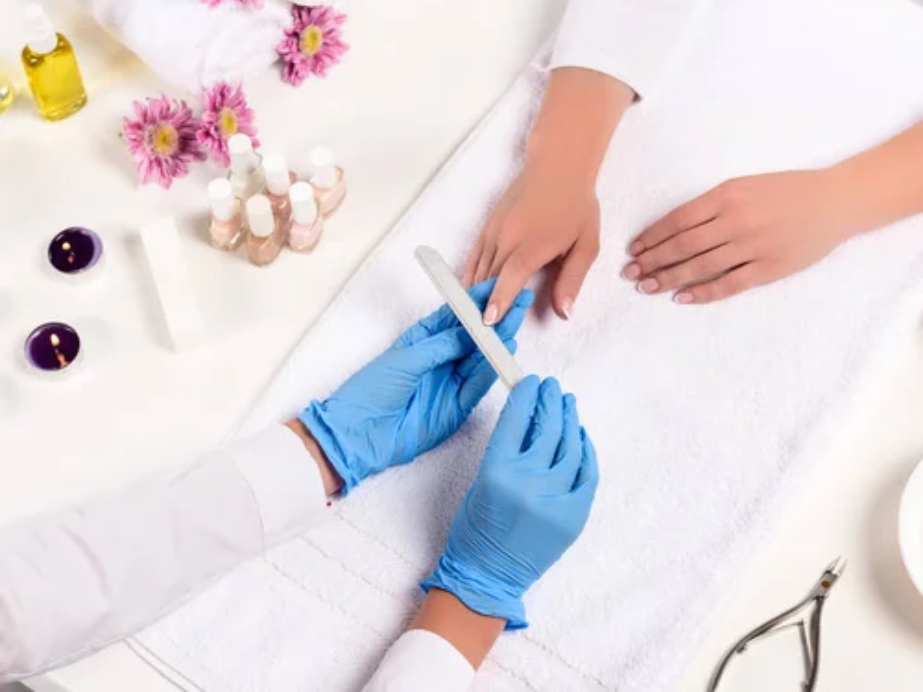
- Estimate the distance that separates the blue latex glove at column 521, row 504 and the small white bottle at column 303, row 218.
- about 0.32 meters
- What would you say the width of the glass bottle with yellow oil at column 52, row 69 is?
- about 0.04 meters
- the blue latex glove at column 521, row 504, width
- about 0.09 meters
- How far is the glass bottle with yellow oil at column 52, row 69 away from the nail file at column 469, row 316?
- about 0.43 meters
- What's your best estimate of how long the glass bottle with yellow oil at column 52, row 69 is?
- about 0.10 meters
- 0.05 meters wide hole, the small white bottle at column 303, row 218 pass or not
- yep
